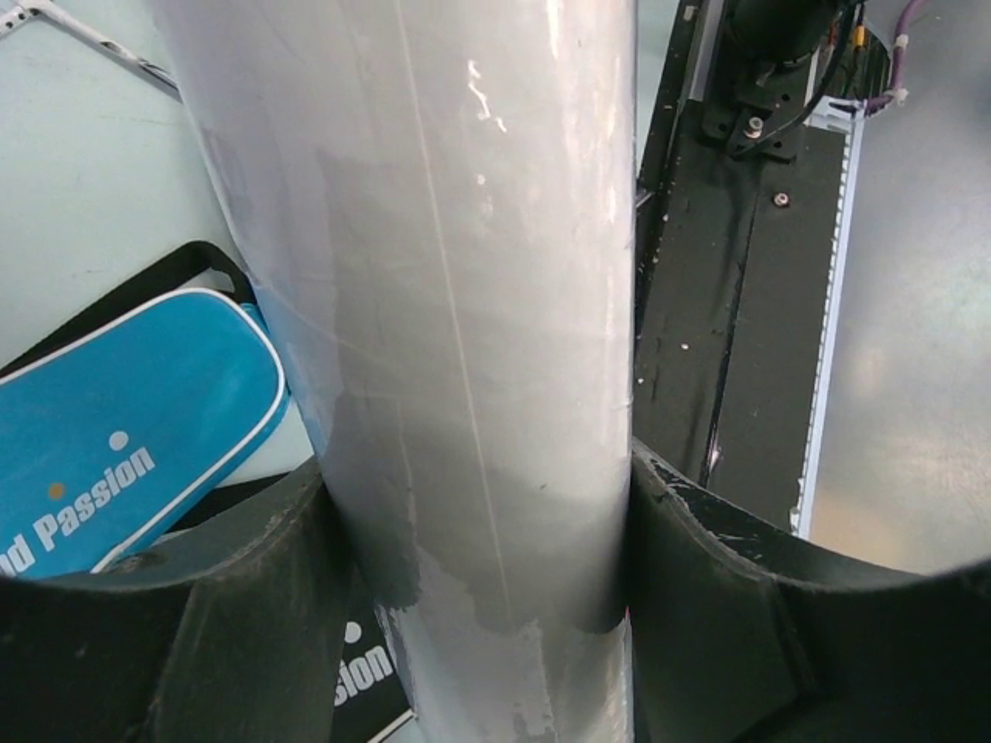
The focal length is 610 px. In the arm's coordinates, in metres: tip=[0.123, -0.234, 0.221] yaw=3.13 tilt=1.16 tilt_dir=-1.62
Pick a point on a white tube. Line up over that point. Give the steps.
White tube: at (421, 161)
Going straight down, the gripper lands at: (493, 448)
Offset right in the image ≈ -0.013 m
Offset up in the image ≈ 0.019 m
Image right, in the arm's axes = (cos(yaw), sin(yaw)) = (cos(3.13), sin(3.13)) = (-1.000, 0.012)
Image up, in the arm's axes = (-sin(yaw), cos(yaw)) = (-0.012, -1.000)
Move = offset right × image right + offset up × image up = -0.013 × (-1.000, 0.012) + 0.019 × (-0.012, -1.000) = (0.013, -0.019) m
Goal = tip + move = (0.123, -0.234) + (0.013, -0.019) = (0.136, -0.253) m
Length of the move = √(0.013² + (-0.019)²) = 0.023 m
Lined up to begin with (within 0.02 m)? 0.023 ≥ 0.02, so no
